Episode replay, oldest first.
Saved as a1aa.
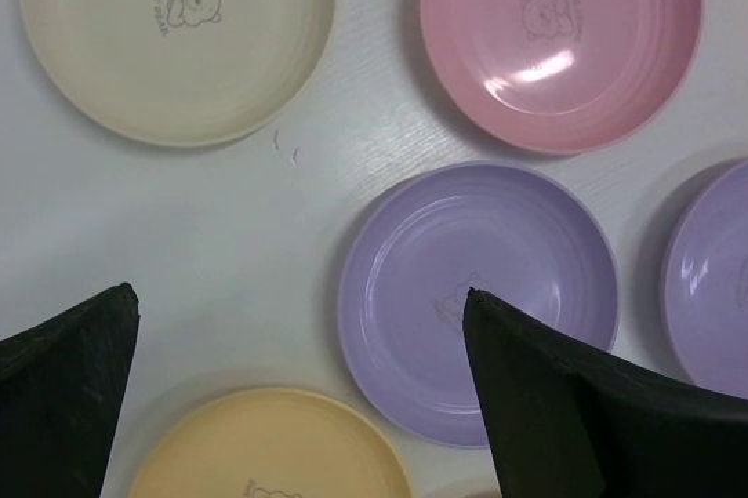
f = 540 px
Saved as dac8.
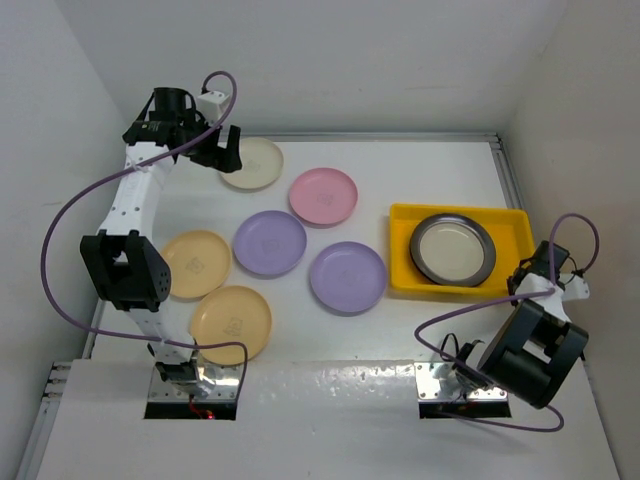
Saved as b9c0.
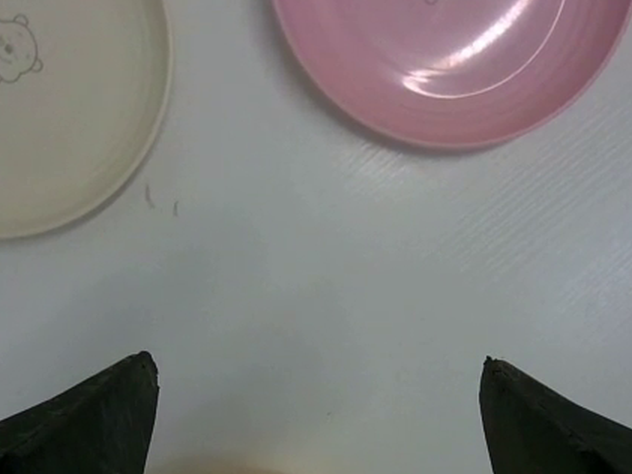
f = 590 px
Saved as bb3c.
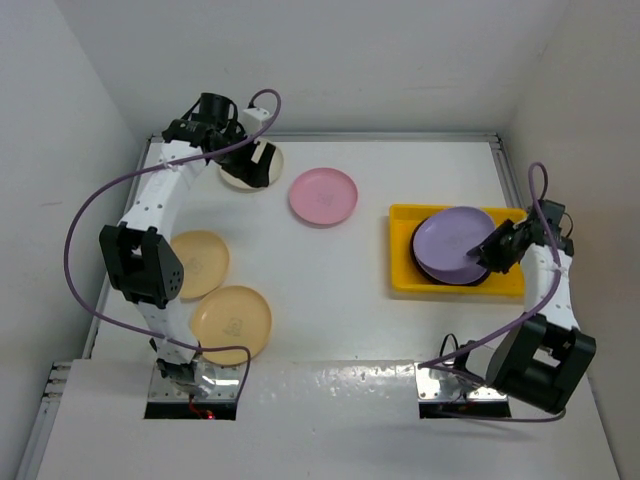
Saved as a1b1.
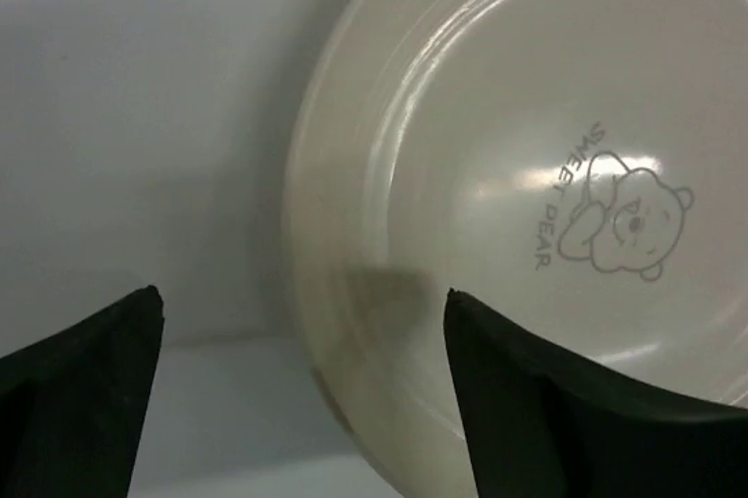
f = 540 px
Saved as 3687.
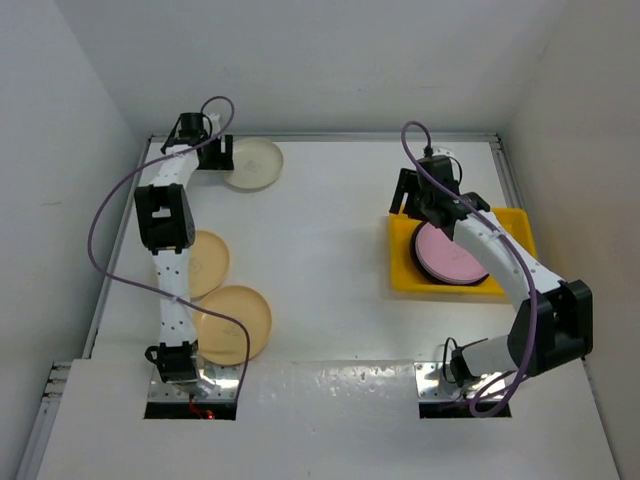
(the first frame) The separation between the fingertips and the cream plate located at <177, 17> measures 28.3 centimeters.
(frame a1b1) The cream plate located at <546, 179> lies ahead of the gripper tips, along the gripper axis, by 2.7 centimeters.
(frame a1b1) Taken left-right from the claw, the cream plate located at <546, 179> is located 6.8 centimeters to the right.
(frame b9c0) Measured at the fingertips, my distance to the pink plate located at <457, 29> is 25.7 centimeters.
